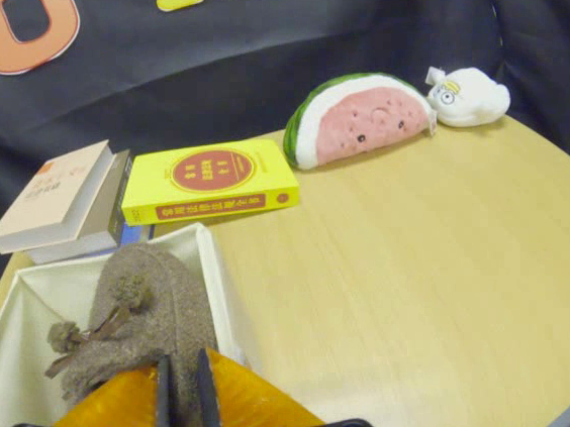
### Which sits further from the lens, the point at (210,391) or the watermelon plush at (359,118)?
The watermelon plush at (359,118)

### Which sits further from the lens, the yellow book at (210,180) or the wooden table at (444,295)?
The yellow book

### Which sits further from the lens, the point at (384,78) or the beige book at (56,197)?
The point at (384,78)

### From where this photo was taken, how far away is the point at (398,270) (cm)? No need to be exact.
38 cm

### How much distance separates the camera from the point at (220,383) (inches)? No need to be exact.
4 in

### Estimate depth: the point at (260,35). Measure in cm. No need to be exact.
67 cm

